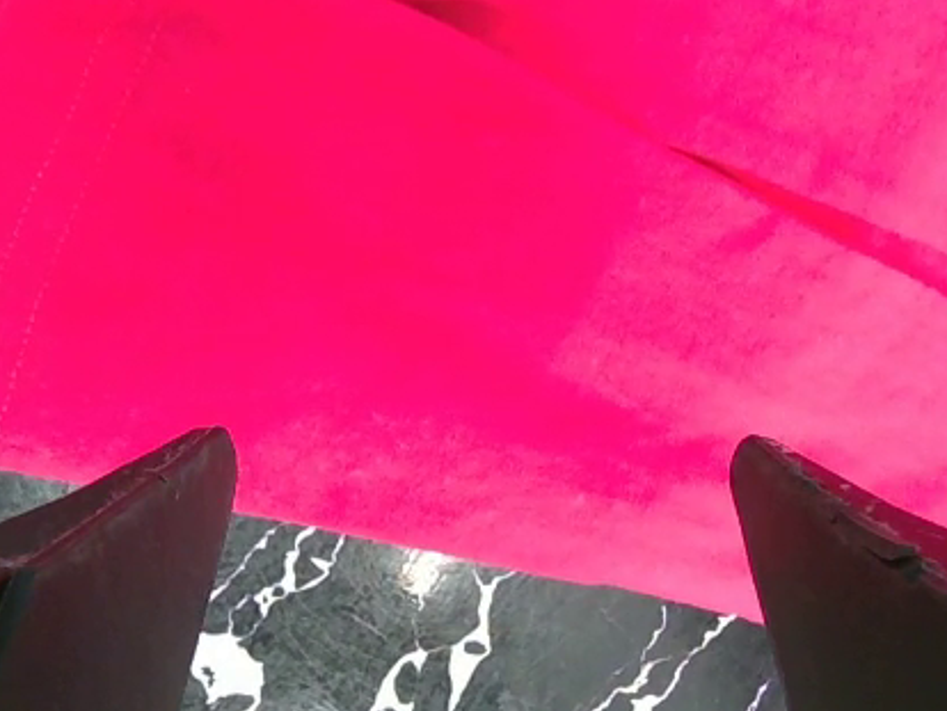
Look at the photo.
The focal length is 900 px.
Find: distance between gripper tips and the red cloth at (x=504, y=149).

6.1 cm

